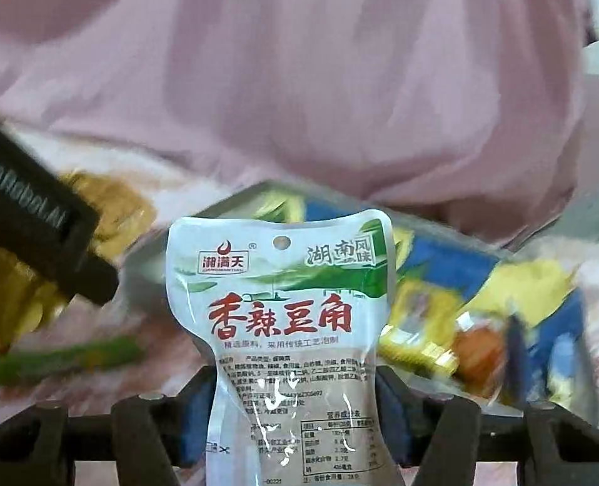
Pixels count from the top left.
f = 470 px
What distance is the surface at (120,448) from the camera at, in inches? 2.7 inches.
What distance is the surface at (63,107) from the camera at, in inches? 24.5 inches.
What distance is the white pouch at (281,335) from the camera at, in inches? 6.0 inches.
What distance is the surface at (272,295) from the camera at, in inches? 6.4 inches.
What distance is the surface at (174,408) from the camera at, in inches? 3.6 inches.
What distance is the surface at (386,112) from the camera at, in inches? 24.8 inches.
